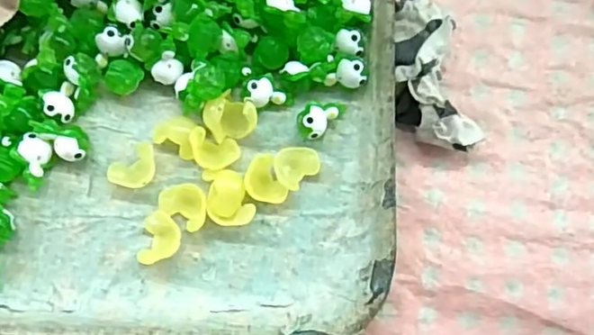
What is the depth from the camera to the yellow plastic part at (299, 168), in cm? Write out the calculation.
Edges: (273, 167), (320, 167)
Physical size across the view ≈ 2.2 cm
Apparent size = 320 − 273 = 47 px
Focal length ≈ 570 px
Depth = focal length × physical size ÷ apparent size = 570 × 2.2 ÷ 47 = 26.7 cm
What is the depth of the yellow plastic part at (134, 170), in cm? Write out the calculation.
Edges: (107, 168), (155, 168)
Physical size across the view ≈ 2.2 cm
Apparent size = 155 − 107 = 48 px
Depth = focal length × physical size ÷ apparent size = 570 × 2.2 ÷ 48 = 26.1 cm
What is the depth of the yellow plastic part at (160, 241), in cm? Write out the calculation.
Edges: (156, 210), (156, 262)
Physical size across the view ≈ 2.3 cm
Apparent size = 262 − 210 = 52 px
Depth = focal length × physical size ÷ apparent size = 570 × 2.3 ÷ 52 = 25.2 cm
